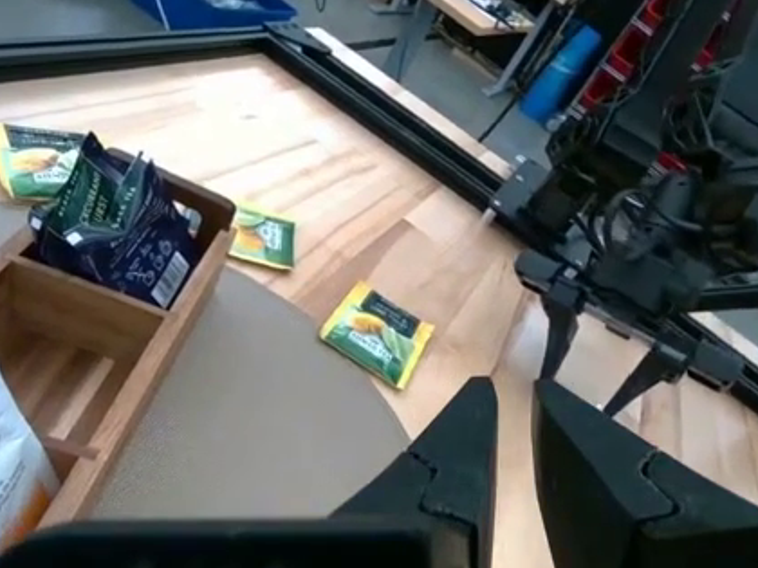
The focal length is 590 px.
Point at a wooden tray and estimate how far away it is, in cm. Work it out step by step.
Location: (82, 345)
Edge pixels: (5, 244), (157, 384)
Span in pixels = √((157 − 5)² + (384 − 244)²) = 207 px
True span ≈ 8.7 cm
Depth = focal length × true span / span in pixels = 590 × 8.7 / 207 = 24.8 cm
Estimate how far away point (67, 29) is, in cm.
200.9
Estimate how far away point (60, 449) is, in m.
0.200
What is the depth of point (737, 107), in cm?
42.9
